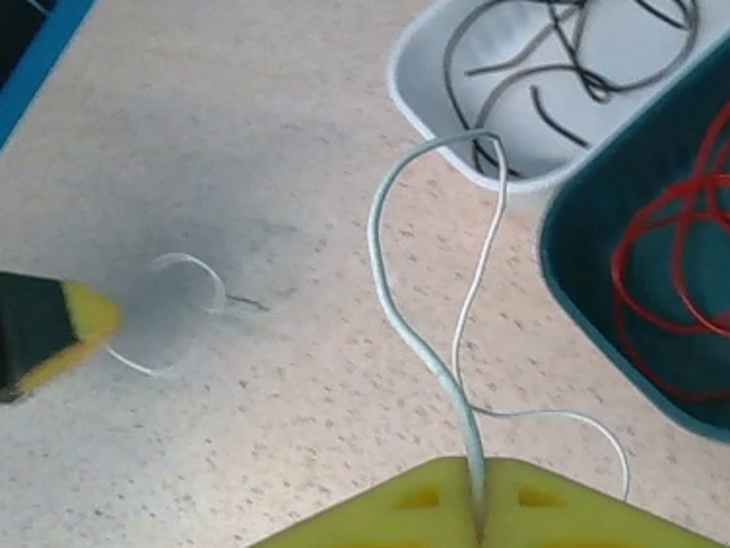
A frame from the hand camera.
Question: Between the spot at pixel (204, 527) and the spot at pixel (503, 20), what's the distance?
(a) 27.2 inches
(b) 14.6 inches
(c) 7.8 inches
Answer: b

Question: Guess how far the spot at pixel (503, 20) is from the lens.
(a) 8.9 inches
(b) 42.3 inches
(c) 19.4 inches
Answer: c

Question: In this picture, how far from the camera is the spot at pixel (340, 276)?
(a) 9.5 inches
(b) 41.3 inches
(c) 19.9 inches
(d) 4.6 inches
Answer: c

Question: Given the spot at pixel (321, 195) and the spot at pixel (589, 294), return the one farther from the camera.
(a) the spot at pixel (321, 195)
(b) the spot at pixel (589, 294)
Answer: a

Question: Tell me how far into the scene the spot at pixel (204, 527) sits, measured from the camera.
(a) 41.2 inches
(b) 18.8 inches
Answer: b

Question: camera to the spot at pixel (319, 208) distance pls
(a) 72.6 inches
(b) 39.2 inches
(c) 21.2 inches
Answer: c

Question: Find the distance between the spot at pixel (466, 510) and the spot at pixel (589, 294).
(a) 7.1 inches
(b) 13.4 inches
Answer: b

Question: please estimate depth for the spot at pixel (466, 510)
(a) 6.2 inches
(b) 3.1 inches
(c) 1.5 inches
(d) 0.8 inches
Answer: b

